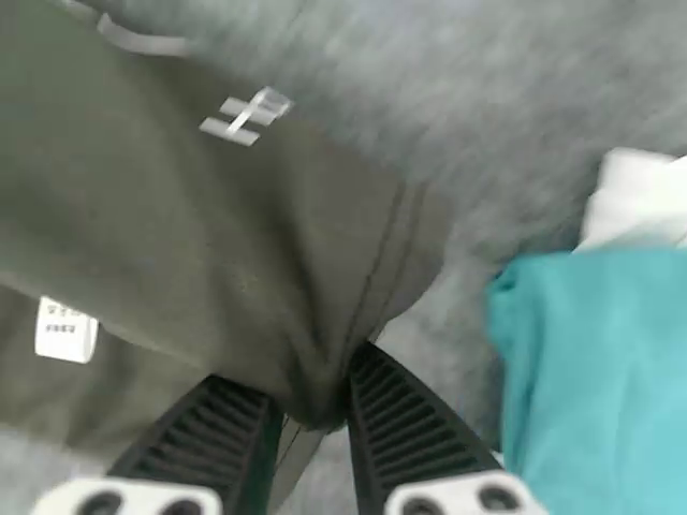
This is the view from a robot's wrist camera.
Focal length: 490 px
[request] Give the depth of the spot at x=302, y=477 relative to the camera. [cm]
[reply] About 23.4 centimeters.
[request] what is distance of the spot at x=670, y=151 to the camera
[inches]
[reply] About 8.3 inches.
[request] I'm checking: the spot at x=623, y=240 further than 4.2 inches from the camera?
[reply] Yes.
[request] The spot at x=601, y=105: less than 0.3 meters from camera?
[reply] Yes.
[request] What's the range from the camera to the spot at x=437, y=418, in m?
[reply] About 0.094 meters.
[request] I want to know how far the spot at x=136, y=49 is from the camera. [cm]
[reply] About 18.3 centimeters.
